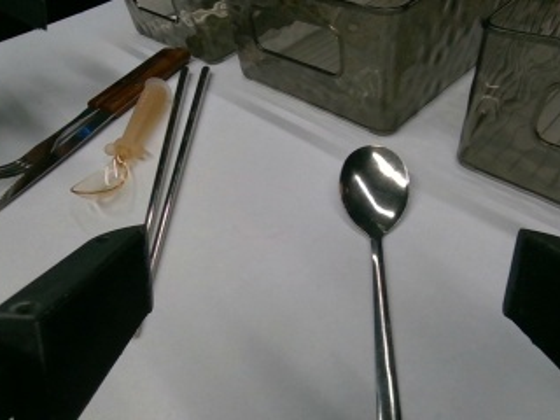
**Question:** distance from camera to the spoon near x=373, y=188? (Unit: cm) Reply in plain English.
**Answer:** It's about 19.7 centimetres away.

**Question:** The spoon near x=373, y=188 is how far from the surface at x=161, y=226? (Unit: cm) Reply in plain English.
**Answer:** Somewhere around 11.8 centimetres.

**Question:** is the surface at x=545, y=284 more distant from the lens than the surface at x=161, y=226
Yes or no?
**Answer:** No.

**Question:** Say the depth of the surface at x=226, y=32. (Unit: cm) Reply in plain English.
**Answer:** About 33.4 centimetres from the camera.

